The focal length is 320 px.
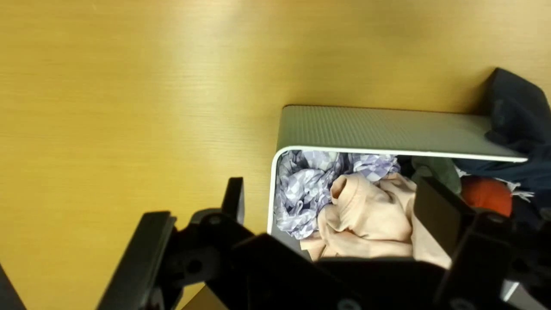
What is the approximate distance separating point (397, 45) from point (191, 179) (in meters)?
0.42

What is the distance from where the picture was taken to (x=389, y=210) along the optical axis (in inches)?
17.17

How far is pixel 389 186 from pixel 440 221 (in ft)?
1.07

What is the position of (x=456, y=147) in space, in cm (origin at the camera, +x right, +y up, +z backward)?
(22.1, 1.0, -39.0)

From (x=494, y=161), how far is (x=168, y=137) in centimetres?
49.0

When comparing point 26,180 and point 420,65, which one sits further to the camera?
point 26,180

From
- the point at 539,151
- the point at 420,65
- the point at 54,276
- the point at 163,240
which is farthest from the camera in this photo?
the point at 54,276

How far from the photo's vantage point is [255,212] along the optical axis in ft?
2.07

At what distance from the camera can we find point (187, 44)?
469 mm

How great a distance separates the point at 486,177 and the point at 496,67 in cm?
17.2

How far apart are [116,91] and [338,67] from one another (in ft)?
1.16

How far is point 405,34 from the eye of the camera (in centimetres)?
45.0

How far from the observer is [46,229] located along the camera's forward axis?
0.67 m

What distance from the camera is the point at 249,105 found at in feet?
1.69

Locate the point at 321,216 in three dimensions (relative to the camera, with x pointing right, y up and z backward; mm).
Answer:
(71, -97, -505)

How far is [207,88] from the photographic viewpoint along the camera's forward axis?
50.2cm

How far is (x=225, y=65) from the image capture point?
483mm

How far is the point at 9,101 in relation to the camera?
20.66 inches

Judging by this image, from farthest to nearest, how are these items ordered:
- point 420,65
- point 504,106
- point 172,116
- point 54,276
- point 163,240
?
point 54,276 > point 172,116 > point 420,65 > point 504,106 > point 163,240

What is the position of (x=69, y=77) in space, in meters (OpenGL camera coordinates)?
(-0.328, 0.125, -0.500)

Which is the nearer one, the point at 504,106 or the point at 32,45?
the point at 504,106

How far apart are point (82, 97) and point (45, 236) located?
36.3 centimetres
